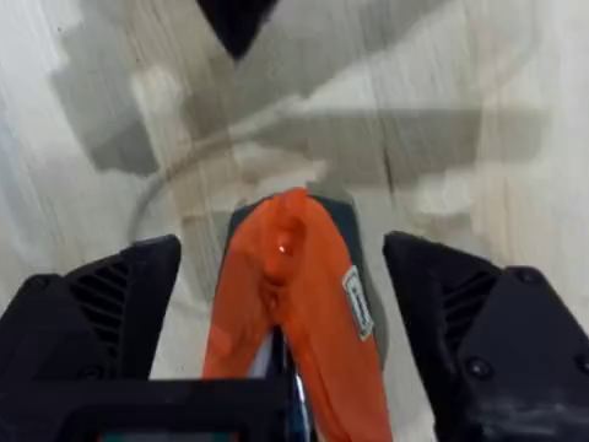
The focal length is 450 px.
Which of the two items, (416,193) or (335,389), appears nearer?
(335,389)

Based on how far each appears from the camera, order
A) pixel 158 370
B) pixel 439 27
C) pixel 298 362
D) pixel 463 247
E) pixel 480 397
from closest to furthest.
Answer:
pixel 480 397 < pixel 298 362 < pixel 439 27 < pixel 463 247 < pixel 158 370

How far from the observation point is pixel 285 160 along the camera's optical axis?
277 millimetres

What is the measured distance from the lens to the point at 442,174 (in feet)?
0.897

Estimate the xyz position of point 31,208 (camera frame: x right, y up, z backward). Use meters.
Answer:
(-0.177, 0.009, -0.295)

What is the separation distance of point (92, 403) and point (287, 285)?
112 mm

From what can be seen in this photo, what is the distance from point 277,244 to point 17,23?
21.8 cm

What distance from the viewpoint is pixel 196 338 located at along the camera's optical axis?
0.310m

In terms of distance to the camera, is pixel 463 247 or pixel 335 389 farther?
pixel 463 247

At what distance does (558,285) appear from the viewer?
28.5 centimetres

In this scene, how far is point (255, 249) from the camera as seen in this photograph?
21.4cm

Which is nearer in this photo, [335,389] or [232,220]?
[335,389]

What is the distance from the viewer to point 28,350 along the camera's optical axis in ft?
0.383

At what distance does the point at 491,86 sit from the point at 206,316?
0.228 metres

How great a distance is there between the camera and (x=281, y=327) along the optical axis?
20.2 centimetres

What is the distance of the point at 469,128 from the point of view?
266 millimetres

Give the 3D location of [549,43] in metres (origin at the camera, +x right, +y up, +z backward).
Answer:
(0.141, 0.099, -0.253)

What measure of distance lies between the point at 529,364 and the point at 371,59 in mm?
194

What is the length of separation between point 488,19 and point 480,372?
0.212 metres

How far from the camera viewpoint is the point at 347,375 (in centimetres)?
22.2

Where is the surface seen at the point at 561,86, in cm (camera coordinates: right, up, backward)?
(15.1, 7.6, -25.8)

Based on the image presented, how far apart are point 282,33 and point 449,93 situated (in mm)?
103

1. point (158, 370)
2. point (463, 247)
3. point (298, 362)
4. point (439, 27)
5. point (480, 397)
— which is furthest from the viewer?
point (158, 370)
